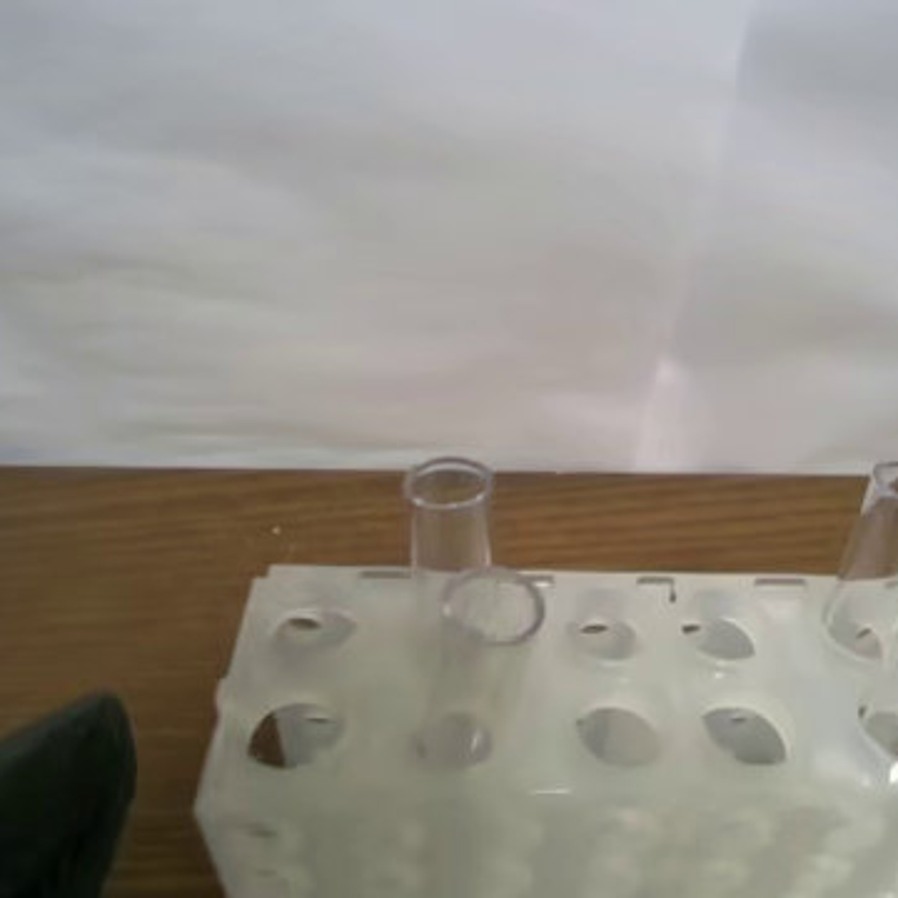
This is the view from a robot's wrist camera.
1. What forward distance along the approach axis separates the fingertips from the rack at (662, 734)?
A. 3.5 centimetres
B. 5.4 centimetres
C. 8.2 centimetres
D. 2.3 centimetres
B
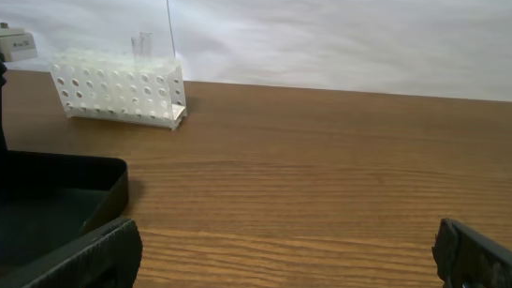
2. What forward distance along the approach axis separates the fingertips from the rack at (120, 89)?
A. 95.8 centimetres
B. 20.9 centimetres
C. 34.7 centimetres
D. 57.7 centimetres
C
